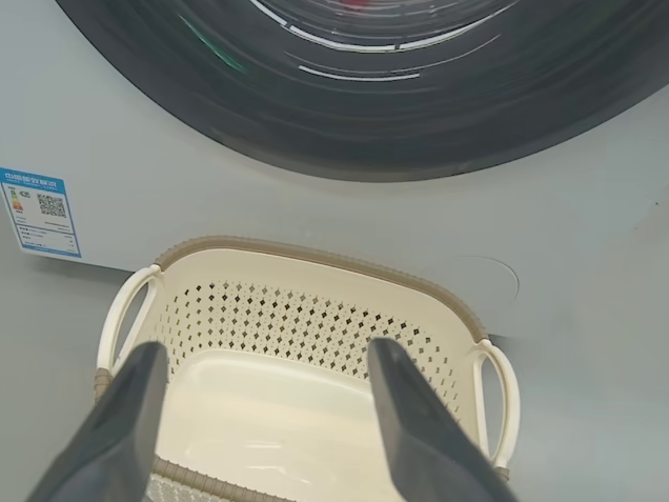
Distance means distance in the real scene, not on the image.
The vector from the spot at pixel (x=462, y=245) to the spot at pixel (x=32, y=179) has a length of 39.2 cm.
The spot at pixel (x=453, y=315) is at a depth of 43.7 cm.
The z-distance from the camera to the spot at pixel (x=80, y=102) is 38.6 cm.
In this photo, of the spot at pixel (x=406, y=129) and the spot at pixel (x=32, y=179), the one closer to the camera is the spot at pixel (x=406, y=129).
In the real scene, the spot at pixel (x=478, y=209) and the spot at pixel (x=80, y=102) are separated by 33.2 cm, point to point.
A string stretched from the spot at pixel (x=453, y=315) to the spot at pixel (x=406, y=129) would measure 16.2 cm.
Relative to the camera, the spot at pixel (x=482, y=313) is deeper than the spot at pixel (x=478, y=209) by 10.0 cm.
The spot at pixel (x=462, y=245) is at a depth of 48.4 cm.
